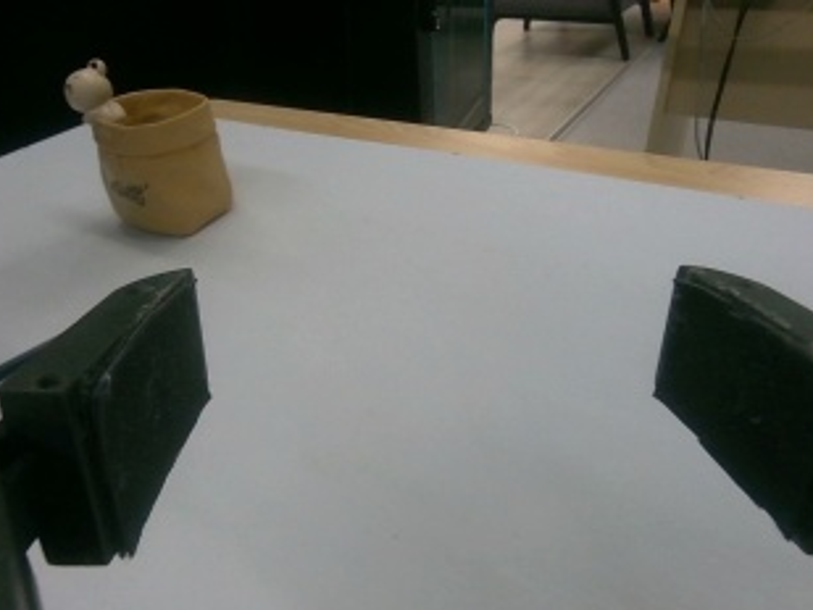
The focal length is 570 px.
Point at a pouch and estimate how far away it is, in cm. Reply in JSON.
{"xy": [156, 159], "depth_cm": 34.7}
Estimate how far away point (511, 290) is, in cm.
30.5
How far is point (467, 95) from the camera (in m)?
1.947
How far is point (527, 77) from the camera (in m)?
2.913
